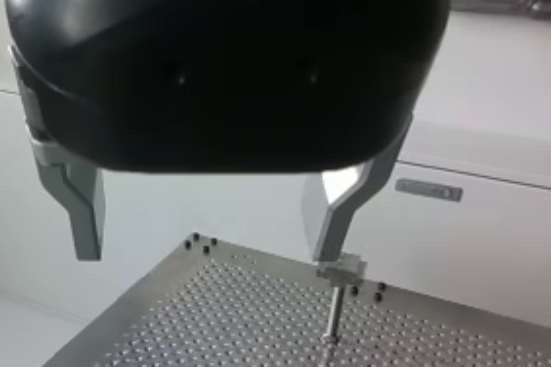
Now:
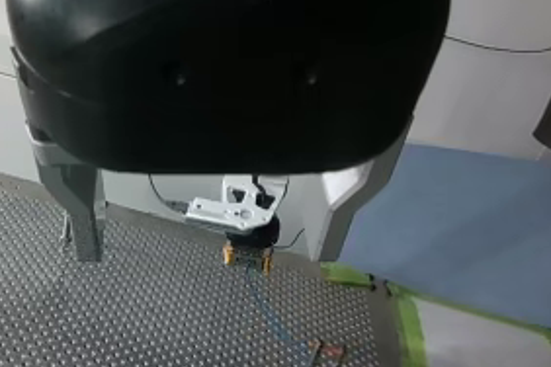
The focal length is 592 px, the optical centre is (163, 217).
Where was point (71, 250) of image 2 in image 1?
[343, 355]
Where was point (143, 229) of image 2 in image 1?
[445, 323]
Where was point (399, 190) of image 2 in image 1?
out of view
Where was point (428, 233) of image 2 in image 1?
out of view
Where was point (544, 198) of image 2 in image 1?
out of view
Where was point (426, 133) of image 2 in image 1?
out of view
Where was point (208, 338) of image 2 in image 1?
out of view
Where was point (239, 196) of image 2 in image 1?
out of view
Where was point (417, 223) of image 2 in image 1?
out of view
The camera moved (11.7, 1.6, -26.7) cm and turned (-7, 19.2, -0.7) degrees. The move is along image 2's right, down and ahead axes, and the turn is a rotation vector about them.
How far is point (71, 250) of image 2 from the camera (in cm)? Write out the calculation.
Match in image 1: (343, 355)
Lens distortion: small
Corrected for the turn = (343, 355) rotated by (7, -19.2, 0.7) degrees = (136, 277)
Shift in x = 136 - 71 = 65 px
Pixels from centre = 136 - 163 = -27 px
Depth = (focal length * move right - pixels from centre * move ahead) / shift = (592 * 11.7 - (-27) * (-26.7)) / 65 = (6926.4 - 720.9) / 65 = 6205.5 / 65 = 95.5 cm
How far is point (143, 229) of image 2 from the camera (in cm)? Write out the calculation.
Match in image 1: (445, 323)
Lens distortion: small
Corrected for the turn = (445, 323) rotated by (7, -19.2, 0.7) degrees = (225, 245)
Shift in x = 225 - 143 = 82 px
Pixels from centre = 225 - 163 = 62 px
Depth = (focal length * move right - pixels from centre * move ahead) / shift = (592 * 11.7 - 62 * (-26.7)) / 82 = (6926.4 - (-1655.4)) / 82 = 8581.8 / 82 = 104.7 cm
